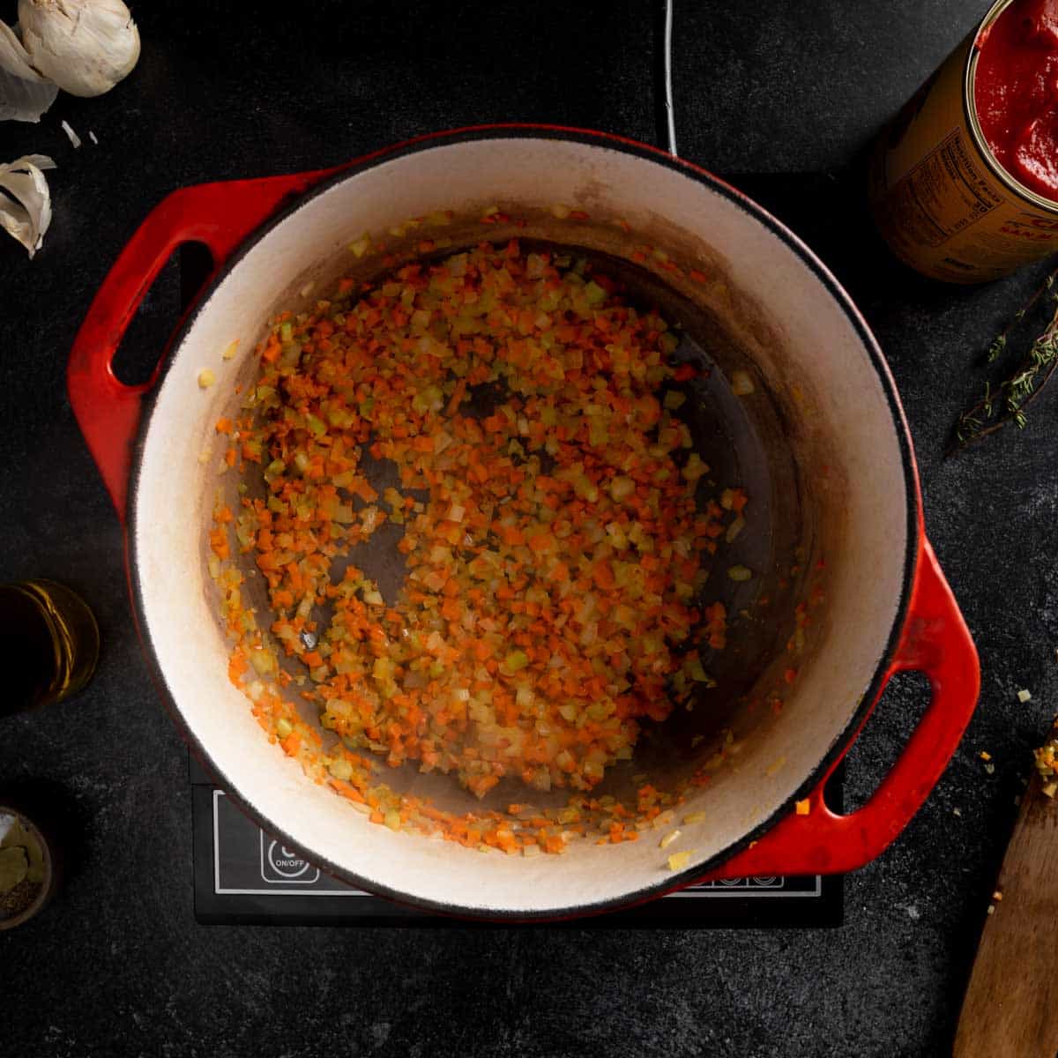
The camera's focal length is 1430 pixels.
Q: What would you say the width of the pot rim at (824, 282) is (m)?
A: roughly 0.275 m
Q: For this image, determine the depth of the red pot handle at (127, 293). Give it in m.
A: 0.492 m or so.
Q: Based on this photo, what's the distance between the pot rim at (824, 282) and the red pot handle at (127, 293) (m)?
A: roughly 0.242 m
